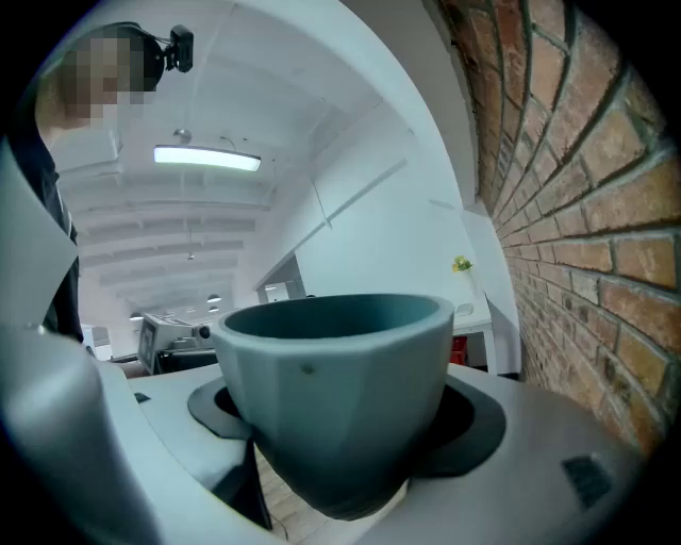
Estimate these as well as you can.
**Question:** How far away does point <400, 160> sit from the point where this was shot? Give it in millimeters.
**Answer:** Point <400, 160> sits about 1122 millimeters away.

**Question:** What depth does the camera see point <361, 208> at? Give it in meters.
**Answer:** Estimated at 1.509 meters.

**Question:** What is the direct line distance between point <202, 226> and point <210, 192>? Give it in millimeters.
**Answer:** Approximately 788 millimeters.

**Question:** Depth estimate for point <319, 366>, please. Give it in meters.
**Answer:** 0.047 meters, roughly.

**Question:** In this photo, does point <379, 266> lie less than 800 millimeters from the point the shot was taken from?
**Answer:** Nope.

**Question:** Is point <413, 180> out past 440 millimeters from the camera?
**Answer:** Yep.

